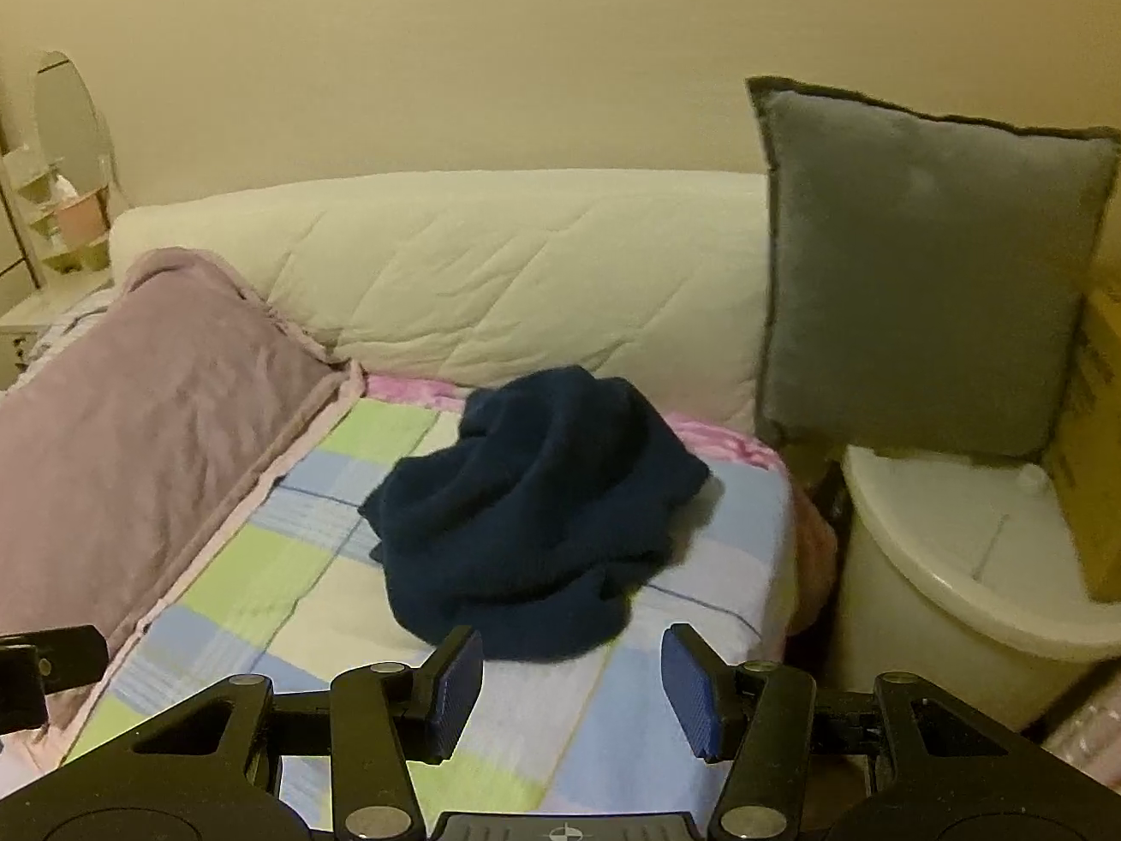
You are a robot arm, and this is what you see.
The dark blue garment measures 324 millimeters across.
The real-world distance between the dark blue garment at (521, 532) and the bedsheet at (289, 605) is approximately 283 millimeters.
